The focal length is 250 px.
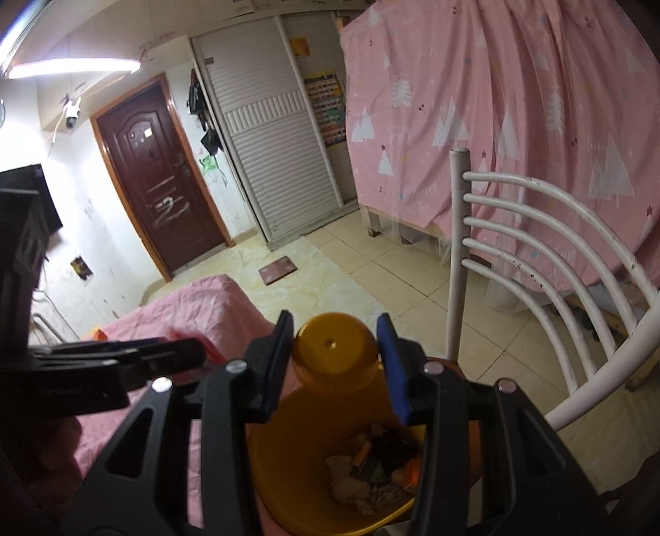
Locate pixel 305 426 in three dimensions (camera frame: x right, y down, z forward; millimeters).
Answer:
(-45, 253, 324)

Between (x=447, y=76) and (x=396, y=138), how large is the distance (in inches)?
18.06

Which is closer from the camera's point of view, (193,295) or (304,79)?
(193,295)

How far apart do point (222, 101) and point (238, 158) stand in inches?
19.43

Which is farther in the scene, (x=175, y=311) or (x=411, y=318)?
(x=411, y=318)

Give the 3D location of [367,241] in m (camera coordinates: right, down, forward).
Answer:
(0.243, -0.138, 1.848)

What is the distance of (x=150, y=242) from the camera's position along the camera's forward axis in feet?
7.02

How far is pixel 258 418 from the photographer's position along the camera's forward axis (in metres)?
0.06

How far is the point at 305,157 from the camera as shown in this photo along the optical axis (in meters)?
1.99

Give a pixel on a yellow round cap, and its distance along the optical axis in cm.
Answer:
(335, 354), 9.8 cm

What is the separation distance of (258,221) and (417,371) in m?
2.09

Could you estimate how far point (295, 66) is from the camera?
1607 millimetres

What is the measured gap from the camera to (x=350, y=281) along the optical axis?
5.006ft

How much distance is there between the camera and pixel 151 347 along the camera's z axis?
0.10m

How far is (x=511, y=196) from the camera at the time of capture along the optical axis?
775 mm

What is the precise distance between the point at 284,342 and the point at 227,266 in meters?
2.30

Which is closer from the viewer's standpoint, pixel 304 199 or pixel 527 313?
pixel 527 313

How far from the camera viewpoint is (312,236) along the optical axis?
218.3cm
